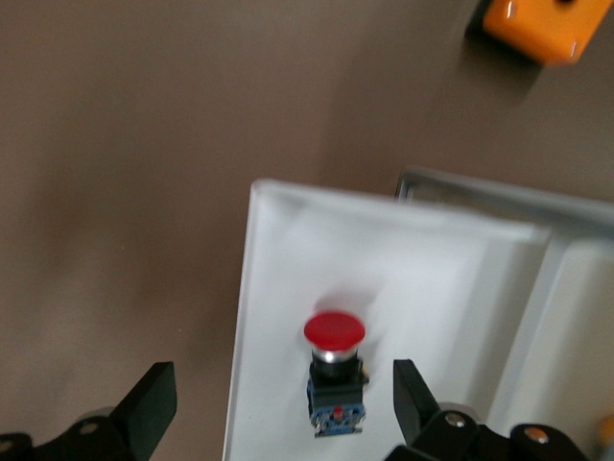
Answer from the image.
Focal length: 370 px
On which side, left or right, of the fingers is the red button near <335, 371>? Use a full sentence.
Relative to the gripper, the red button near <335, 371> is on the right.
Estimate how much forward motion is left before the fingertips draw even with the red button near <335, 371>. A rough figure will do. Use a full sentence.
The approach depth from the fingertips to the red button near <335, 371> is about 6 cm.
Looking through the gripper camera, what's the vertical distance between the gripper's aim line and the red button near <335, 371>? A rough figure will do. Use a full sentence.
Viewed through the wrist-mounted camera, the red button near <335, 371> is displaced vertically from the gripper's boresight by 3 cm down.
